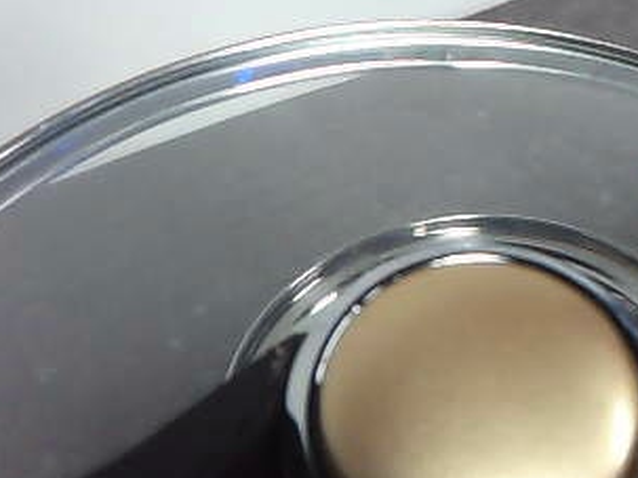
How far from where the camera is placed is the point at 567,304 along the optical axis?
0.109 meters

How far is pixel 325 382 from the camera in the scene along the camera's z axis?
0.354 ft

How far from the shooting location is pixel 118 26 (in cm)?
76.7

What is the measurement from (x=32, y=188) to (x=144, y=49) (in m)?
0.609

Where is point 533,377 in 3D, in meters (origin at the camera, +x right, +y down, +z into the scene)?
(0.023, 0.015, 0.104)

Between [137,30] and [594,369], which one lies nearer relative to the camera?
[594,369]

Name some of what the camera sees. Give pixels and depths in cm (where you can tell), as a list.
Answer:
- round knob [481,422]: 10.2 cm
- lid [422,169]

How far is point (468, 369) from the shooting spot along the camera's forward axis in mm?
106

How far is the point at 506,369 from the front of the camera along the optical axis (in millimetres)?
105

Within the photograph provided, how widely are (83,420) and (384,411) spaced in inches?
18.55

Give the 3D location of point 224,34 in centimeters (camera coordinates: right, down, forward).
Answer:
(-7.9, -17.2, 81.6)

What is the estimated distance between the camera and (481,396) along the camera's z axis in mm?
104

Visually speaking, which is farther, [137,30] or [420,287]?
[137,30]

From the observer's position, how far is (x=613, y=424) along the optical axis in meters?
0.100

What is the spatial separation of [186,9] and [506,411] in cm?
72.2

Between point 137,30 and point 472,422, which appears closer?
point 472,422

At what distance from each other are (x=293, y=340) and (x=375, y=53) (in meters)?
0.111

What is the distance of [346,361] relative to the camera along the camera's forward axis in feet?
0.355
